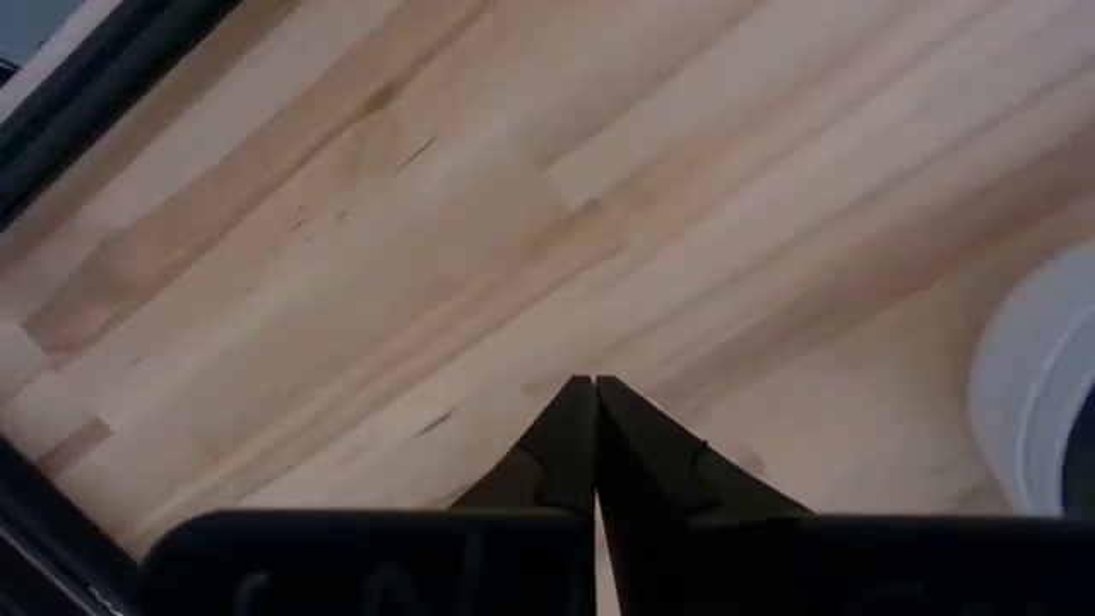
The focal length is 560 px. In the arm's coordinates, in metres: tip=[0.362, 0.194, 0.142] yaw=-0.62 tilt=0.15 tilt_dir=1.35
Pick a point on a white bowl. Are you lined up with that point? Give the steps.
White bowl: at (1032, 379)
Going straight down, the gripper lands at: (594, 287)
Gap right in the image ≈ 0.154 m
Gap up in the image ≈ -0.023 m
Image right, in the arm's axes = (cos(yaw), sin(yaw)) = (cos(-0.62), sin(-0.62)) = (0.814, -0.581)
Image up, in the arm's axes = (-sin(yaw), cos(yaw)) = (0.581, 0.814)
Move = gap right × image right + gap up × image up = 0.154 × (0.814, -0.581) + (-0.023) × (0.581, 0.814) = (0.112, -0.108) m
Goal = tip + move = (0.362, 0.194) + (0.112, -0.108) = (0.474, 0.086) m
Distance to move = √(0.112² + (-0.108)²) = 0.156 m
Lined up (within 0.02 m)? 0.156 ≥ 0.02, so no
